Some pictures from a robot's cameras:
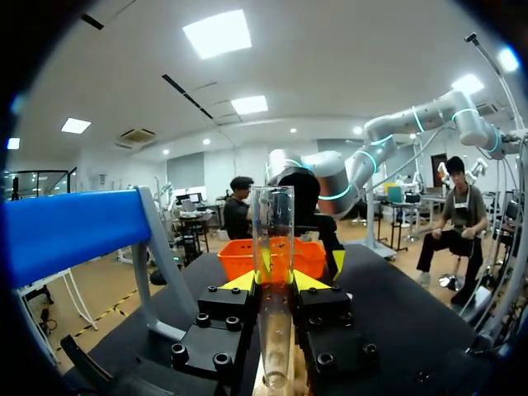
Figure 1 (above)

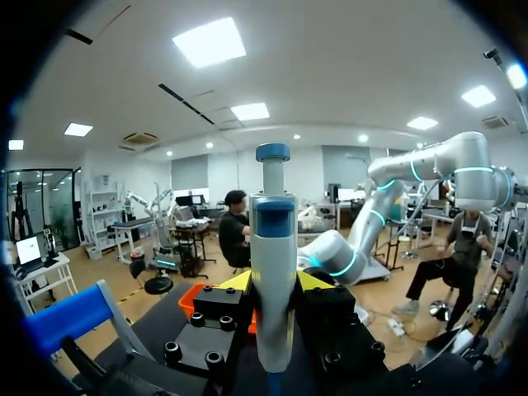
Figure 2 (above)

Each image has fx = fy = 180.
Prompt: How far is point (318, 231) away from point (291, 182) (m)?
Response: 3.66 m

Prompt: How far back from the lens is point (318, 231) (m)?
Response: 1.73 m

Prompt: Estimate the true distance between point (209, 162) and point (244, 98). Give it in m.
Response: 3.50 m

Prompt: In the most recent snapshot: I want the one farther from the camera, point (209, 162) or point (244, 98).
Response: point (209, 162)

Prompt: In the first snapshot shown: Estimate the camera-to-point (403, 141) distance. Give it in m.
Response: 4.62 m

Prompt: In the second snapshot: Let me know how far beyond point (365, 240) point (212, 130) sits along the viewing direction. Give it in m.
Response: 3.04 m

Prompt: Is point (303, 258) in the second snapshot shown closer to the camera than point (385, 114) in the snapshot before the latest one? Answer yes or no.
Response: yes

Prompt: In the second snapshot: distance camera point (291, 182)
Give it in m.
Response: 5.25 m

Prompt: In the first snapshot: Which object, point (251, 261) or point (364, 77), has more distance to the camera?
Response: point (364, 77)

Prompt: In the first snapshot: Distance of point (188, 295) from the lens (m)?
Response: 0.20 m

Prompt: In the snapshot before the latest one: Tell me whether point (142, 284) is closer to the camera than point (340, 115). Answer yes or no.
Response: yes

